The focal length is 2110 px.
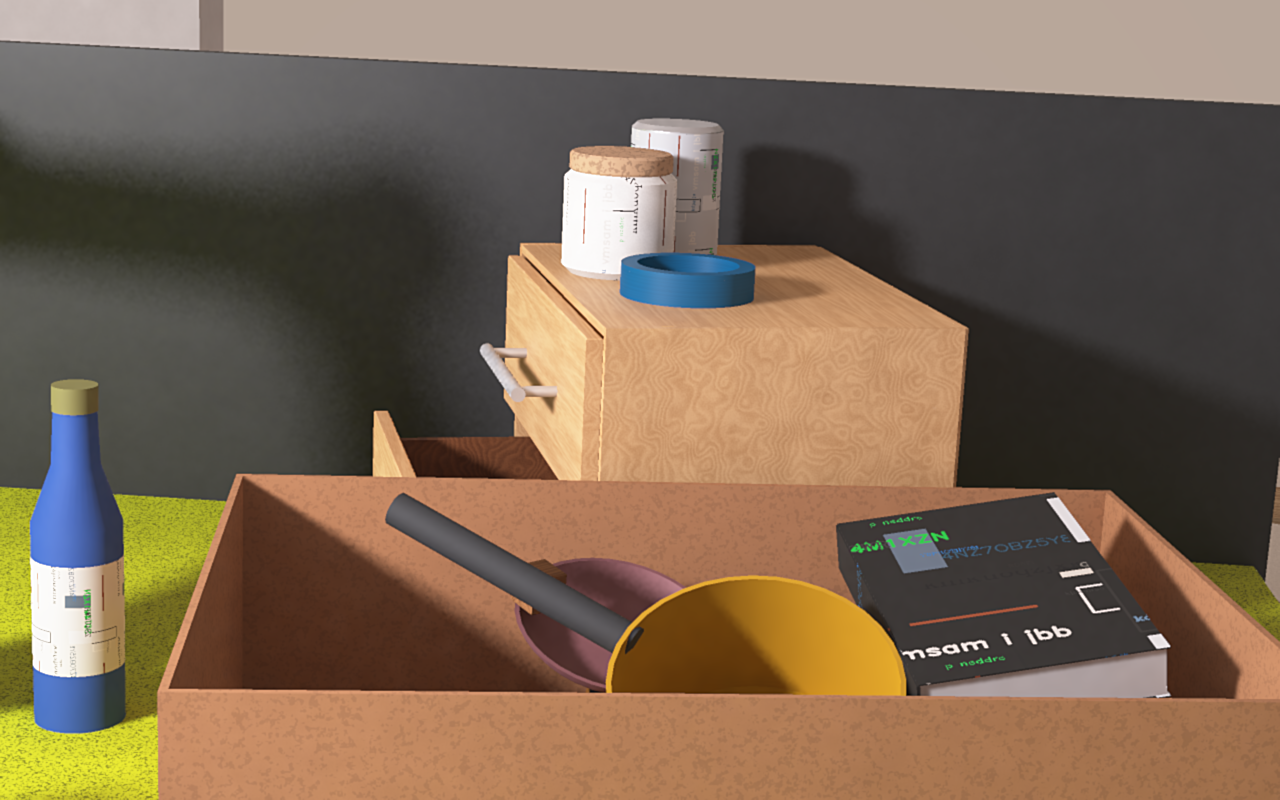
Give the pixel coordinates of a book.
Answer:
[1002,603]

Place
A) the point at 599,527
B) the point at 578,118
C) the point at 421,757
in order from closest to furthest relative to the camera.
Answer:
the point at 421,757 → the point at 599,527 → the point at 578,118

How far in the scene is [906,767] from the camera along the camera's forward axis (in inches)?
42.10

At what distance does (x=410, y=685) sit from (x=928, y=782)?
48.7 centimetres

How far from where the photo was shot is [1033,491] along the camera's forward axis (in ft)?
4.793

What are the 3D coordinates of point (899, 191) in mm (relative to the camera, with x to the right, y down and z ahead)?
(226, -182, 1841)

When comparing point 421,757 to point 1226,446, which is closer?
point 421,757

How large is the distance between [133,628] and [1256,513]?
3.204ft

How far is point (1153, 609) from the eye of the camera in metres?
1.364

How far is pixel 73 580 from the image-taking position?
1.379 m

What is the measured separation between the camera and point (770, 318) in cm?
149.5

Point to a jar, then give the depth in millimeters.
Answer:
[616, 208], 1600 millimeters

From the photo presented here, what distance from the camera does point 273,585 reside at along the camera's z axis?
4.685 ft

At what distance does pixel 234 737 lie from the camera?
103.4 cm

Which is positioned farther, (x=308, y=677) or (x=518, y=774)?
(x=308, y=677)

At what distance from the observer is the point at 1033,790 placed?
1079mm

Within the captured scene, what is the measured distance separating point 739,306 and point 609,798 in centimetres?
55.3

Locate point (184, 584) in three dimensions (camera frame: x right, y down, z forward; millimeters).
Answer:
(-369, 150, 1712)

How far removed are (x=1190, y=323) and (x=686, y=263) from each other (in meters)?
0.511
